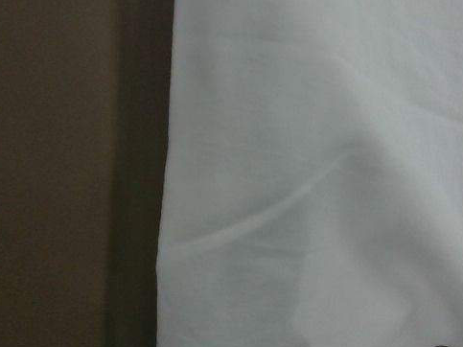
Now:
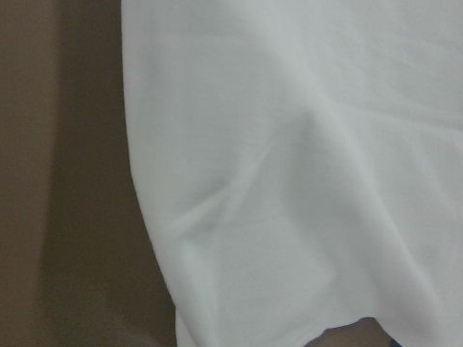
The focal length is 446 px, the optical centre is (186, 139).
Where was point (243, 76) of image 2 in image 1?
[310, 82]
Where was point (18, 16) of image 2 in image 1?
[78, 22]
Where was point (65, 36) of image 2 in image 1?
[126, 43]
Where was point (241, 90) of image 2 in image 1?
[309, 97]
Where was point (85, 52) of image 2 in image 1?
[146, 59]
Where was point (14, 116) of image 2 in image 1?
[74, 127]
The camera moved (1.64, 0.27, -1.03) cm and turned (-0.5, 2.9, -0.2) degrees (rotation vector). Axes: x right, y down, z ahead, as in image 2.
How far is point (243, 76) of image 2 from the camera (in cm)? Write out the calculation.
Same point in image 1: (310, 82)
Lens distortion: small
With the camera's turn undone = (310, 82) rotated by (0.5, -2.9, 0.2) degrees = (286, 79)
Parallax in x = 286 − 243 = 43 px
Pixels from centre = 286 − 186 = 100 px
Depth = (focal length × move right − pixels from centre × move ahead) / parallax = (446 × 1.64 − 100 × (-1.03)) / 43 = (731.44 − (-103)) / 43 = 834.44 / 43 = 19.4 cm
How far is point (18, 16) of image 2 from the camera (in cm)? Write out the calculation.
Same point in image 1: (78, 22)
Lens distortion: small
With the camera's turn undone = (78, 22) rotated by (0.5, -2.9, 0.2) degrees = (54, 16)
Parallax in x = 54 − 18 = 36 px
Pixels from centre = 54 − 186 = -132 px
Depth = (focal length × move right − pixels from centre × move ahead) / parallax = (446 × 1.64 − (-132) × (-1.03)) / 36 = (731.44 − 135.96) / 36 = 595.48 / 36 = 16.5 cm
